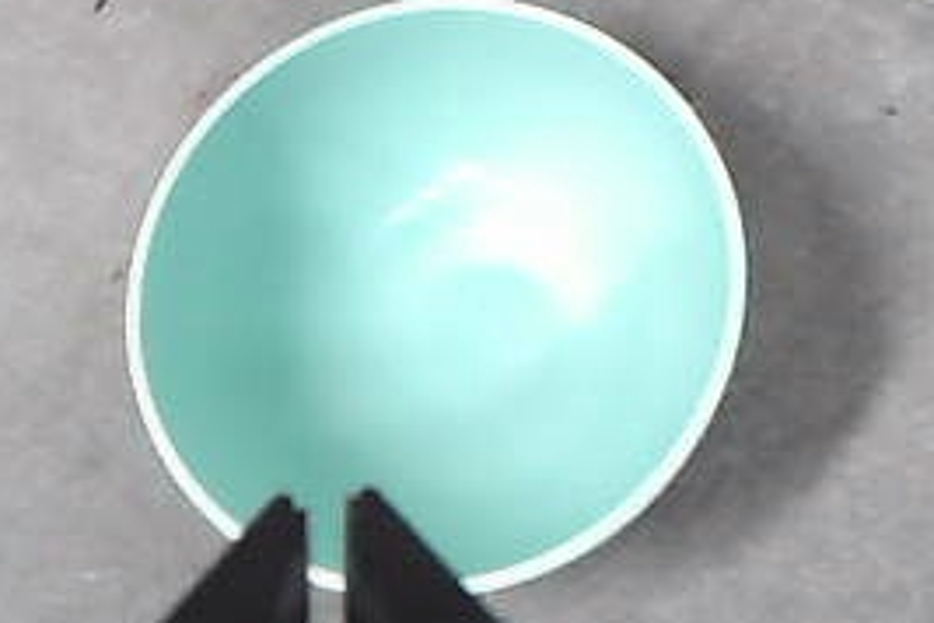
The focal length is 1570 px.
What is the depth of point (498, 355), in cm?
34.4
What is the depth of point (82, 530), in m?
0.359
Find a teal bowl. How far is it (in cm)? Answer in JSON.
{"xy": [442, 267], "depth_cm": 35.4}
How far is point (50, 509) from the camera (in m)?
0.364
